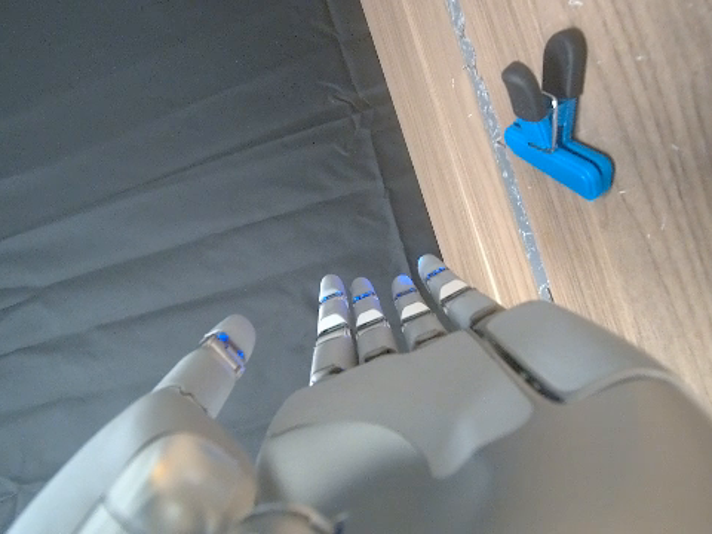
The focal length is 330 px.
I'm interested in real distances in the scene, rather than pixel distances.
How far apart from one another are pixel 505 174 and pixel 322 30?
421 millimetres

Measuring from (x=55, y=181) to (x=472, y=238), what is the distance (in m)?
0.657

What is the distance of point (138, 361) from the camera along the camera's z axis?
0.568 metres

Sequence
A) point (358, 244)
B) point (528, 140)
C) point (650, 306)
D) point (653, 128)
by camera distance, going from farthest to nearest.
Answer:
1. point (358, 244)
2. point (528, 140)
3. point (650, 306)
4. point (653, 128)

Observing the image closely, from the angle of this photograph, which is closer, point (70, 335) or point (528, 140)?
point (528, 140)

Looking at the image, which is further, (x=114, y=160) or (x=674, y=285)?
(x=114, y=160)

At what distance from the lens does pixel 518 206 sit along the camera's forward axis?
0.246 m

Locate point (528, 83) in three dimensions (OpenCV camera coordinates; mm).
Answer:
(80, -77, 151)

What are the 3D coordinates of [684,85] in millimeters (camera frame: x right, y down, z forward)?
(116, -59, 114)

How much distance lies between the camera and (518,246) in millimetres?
265

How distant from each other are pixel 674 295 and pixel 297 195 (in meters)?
0.476

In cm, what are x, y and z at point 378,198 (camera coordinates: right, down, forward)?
(3.7, -9.9, 52.5)

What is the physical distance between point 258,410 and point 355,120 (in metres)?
0.460

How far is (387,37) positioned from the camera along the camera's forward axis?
43.4 centimetres

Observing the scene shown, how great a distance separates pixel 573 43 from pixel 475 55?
0.350ft

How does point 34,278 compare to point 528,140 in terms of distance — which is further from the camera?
point 34,278

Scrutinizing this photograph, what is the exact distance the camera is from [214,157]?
0.551 metres

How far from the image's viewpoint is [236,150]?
0.547 m

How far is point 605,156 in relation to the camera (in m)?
0.155

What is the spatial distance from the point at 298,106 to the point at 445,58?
0.990ft

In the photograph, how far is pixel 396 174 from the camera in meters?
0.523

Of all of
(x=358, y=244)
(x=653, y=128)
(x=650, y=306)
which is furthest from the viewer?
(x=358, y=244)

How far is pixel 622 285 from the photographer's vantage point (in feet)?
0.555
